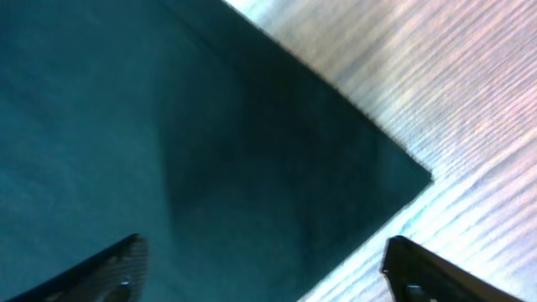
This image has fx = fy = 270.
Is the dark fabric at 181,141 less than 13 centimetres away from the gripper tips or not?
yes
